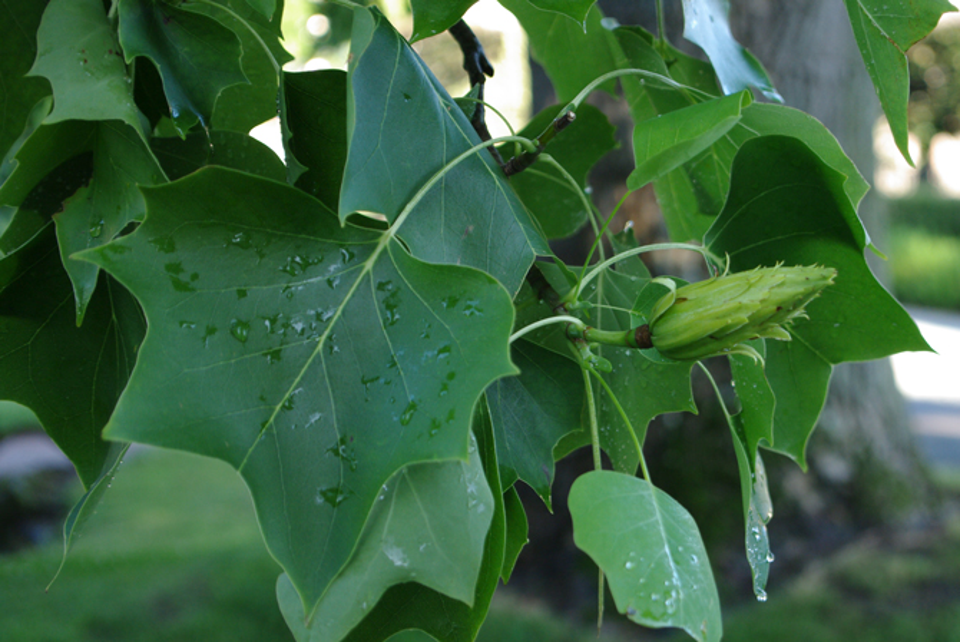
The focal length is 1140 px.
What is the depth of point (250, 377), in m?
0.31
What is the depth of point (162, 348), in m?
0.31
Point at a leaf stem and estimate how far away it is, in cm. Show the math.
Location: (635, 252)
Edges: (568, 294), (704, 247)
Size in pixels = √((704 - 568)² + (294 - 247)²) = 144 px
Actual size ≈ 5.0 cm
Distance from the camera = focal length × actual size / size in pixels = 1140 × 5.0 / 144 = 39.6 cm
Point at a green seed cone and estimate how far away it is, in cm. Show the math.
Location: (734, 310)
Edges: (652, 337), (836, 275)
Size in pixels = √((836 - 652)² + (337 - 275)²) = 194 px
Actual size ≈ 5.6 cm
Distance from the camera = focal length × actual size / size in pixels = 1140 × 5.6 / 194 = 32.9 cm
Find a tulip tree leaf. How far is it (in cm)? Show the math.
Location: (300, 353)
Edges: (145, 224), (463, 456)
Size in pixels = √((463 - 145)² + (456 - 224)²) = 394 px
Actual size ≈ 10.9 cm
Distance from the camera = focal length × actual size / size in pixels = 1140 × 10.9 / 394 = 31.5 cm
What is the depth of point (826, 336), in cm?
40.7
